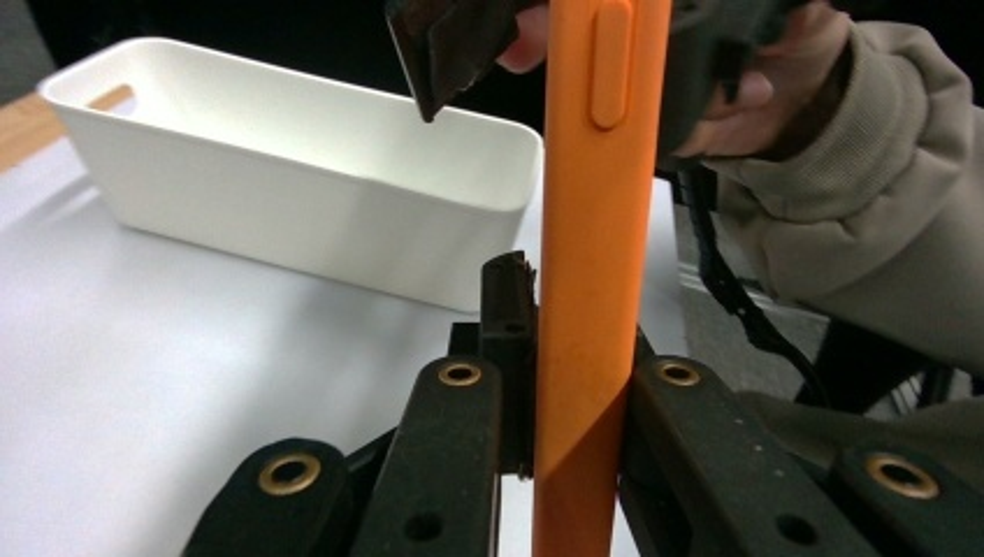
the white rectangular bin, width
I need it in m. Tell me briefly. Just about 0.124 meters.
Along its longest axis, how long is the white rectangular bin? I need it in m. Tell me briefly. Probably 0.254 meters.
